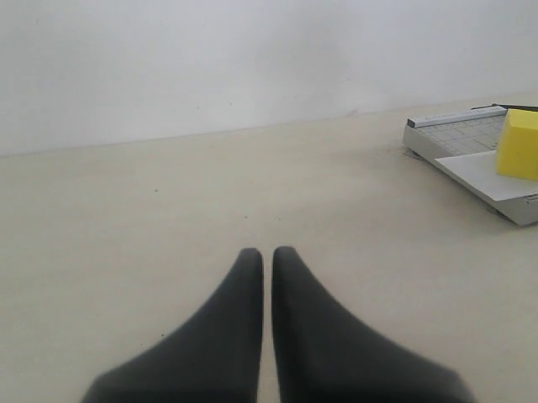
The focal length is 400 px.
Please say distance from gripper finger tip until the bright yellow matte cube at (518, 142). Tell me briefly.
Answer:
roughly 439 millimetres
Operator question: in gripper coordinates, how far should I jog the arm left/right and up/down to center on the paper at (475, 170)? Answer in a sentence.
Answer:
To center the paper at (475, 170) on the tool axis, the gripper moves 256 millimetres right and 84 millimetres down.
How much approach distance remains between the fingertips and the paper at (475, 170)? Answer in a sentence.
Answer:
It's 351 millimetres.
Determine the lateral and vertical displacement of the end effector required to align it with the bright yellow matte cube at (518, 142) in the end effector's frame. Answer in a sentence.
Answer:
The gripper should go 286 millimetres right and 45 millimetres down.
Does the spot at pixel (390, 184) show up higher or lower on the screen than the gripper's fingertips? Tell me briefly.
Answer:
In the picture, the spot at pixel (390, 184) appears higher than the gripper's fingertips.
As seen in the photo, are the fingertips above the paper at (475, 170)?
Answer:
No.
